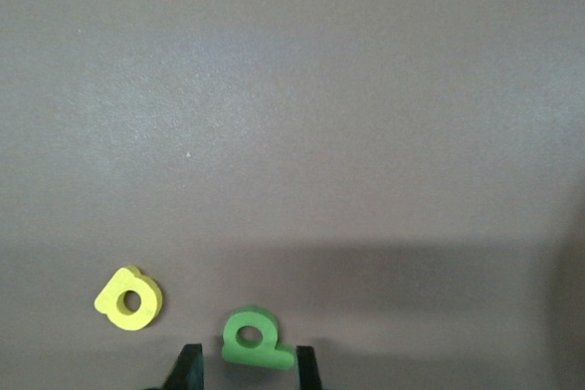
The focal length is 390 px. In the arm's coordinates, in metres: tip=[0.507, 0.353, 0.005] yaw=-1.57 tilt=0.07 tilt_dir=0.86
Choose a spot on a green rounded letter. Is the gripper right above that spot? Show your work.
Green rounded letter: pixel (254, 338)
Spot straight below the gripper: (252, 362)
Error right in the image ≈ 0.000 m
Error up in the image ≈ 0.009 m
Image right, in the arm's axes = (cos(yaw), sin(yaw)) = (cos(-1.57), sin(-1.57)) = (0.001, -1.000)
Image up, in the arm's axes = (-sin(yaw), cos(yaw)) = (1.000, 0.001)
Move = error right · image right + error up · image up = 0.000 · (0.001, -1.000) + 0.009 · (1.000, 0.001) = (0.009, 0.000) m
Target = tip + move = (0.507, 0.353) + (0.009, 0.000) = (0.516, 0.353) m
Distance to move = √(0.009² + 0.000²) = 0.009 m
Lined up (within 0.02 m)? 0.009 < 0.02, so yes
